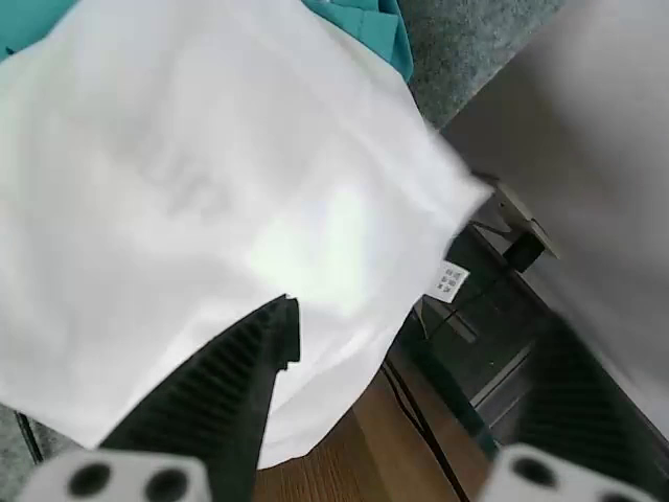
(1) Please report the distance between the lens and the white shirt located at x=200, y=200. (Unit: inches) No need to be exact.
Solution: The white shirt located at x=200, y=200 sits about 7 inches away.
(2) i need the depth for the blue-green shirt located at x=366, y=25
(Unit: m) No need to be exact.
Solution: Close to 0.20 meters.
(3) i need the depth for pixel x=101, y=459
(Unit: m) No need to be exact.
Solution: Roughly 0.07 meters.
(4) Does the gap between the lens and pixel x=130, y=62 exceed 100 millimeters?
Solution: Yep.
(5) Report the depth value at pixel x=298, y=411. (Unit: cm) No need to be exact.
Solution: Its depth is about 22 centimeters.
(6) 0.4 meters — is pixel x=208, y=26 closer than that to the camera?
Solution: Yep.
